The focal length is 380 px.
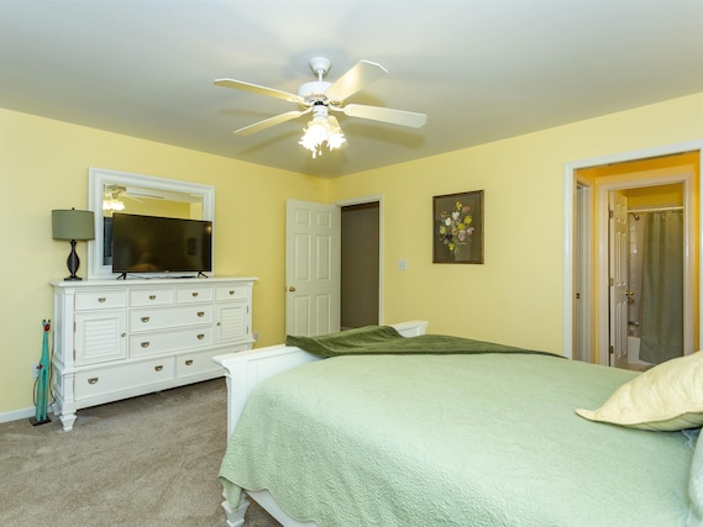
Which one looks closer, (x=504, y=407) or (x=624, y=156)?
(x=504, y=407)

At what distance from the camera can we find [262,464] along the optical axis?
60.0 inches

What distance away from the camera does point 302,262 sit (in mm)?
4626

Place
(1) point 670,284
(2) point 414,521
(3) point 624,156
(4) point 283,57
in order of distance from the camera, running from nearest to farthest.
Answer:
(2) point 414,521 → (4) point 283,57 → (3) point 624,156 → (1) point 670,284

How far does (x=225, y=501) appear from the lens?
1727 millimetres

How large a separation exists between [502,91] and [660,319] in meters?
3.59

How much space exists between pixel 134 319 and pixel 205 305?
60 centimetres

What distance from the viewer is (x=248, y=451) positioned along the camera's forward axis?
1594 millimetres

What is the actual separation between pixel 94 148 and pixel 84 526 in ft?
9.19

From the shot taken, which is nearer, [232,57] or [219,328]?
[232,57]

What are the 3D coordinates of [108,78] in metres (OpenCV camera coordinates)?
(-1.49, -1.13, 2.31)

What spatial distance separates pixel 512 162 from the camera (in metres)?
3.41

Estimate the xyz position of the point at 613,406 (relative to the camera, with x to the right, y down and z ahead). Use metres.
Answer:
(0.82, 0.45, 1.22)

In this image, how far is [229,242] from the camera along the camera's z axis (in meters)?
4.10

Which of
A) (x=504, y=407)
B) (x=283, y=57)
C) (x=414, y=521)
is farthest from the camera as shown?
(x=283, y=57)

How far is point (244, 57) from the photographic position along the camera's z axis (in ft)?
6.80

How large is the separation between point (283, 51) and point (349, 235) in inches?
188

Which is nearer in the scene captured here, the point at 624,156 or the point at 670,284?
the point at 624,156

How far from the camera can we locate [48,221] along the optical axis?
9.85ft

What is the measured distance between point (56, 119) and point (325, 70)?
2357 mm

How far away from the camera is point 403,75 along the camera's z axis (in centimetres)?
227

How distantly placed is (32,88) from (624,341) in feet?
19.5

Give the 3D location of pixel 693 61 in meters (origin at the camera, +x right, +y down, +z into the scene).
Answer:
(1.88, -1.11, 2.14)
